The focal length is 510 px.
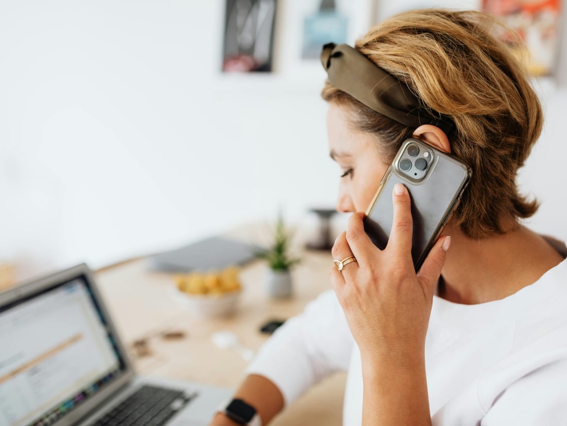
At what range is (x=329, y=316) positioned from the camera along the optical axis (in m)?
1.08

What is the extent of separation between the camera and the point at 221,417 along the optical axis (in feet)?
2.96

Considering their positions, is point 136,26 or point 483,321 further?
point 136,26

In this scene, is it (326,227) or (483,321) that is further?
(326,227)

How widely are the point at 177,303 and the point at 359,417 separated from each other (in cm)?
79

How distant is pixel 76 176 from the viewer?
134 inches

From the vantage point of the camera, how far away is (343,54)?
820 mm

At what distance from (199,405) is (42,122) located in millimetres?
3023

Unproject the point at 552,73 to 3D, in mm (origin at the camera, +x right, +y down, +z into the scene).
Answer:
(1165, -601, 2221)

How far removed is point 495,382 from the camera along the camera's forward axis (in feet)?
2.19

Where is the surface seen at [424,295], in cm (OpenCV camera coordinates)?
(19, 11, 69)

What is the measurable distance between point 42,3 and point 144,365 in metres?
2.98

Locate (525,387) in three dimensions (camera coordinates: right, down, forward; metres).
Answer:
(0.30, 0.22, 0.64)

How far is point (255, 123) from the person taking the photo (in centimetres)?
287

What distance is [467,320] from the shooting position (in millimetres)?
775

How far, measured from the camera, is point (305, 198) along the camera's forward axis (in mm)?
2821

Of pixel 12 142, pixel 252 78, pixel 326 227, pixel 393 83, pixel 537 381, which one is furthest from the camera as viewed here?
pixel 12 142

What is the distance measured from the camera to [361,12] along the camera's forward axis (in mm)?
2479

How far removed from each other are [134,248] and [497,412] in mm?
2948

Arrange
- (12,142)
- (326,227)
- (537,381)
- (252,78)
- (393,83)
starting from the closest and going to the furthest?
(537,381) → (393,83) → (326,227) → (252,78) → (12,142)

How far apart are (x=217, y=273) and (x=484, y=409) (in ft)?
2.95

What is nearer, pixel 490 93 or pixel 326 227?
pixel 490 93

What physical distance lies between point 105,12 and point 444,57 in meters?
2.89
